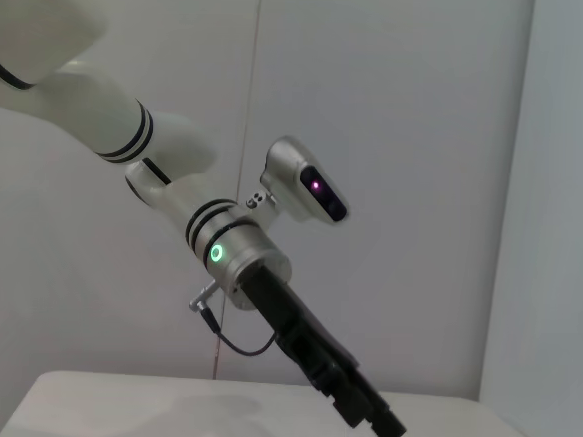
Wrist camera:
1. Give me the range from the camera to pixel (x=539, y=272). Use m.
0.717 meters.
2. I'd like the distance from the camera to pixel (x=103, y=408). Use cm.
65.1 centimeters.
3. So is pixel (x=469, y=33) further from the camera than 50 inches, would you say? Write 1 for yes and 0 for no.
0
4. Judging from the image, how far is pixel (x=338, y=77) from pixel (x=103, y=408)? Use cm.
47.0 centimeters.
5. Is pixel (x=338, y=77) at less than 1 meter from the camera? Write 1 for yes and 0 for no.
1
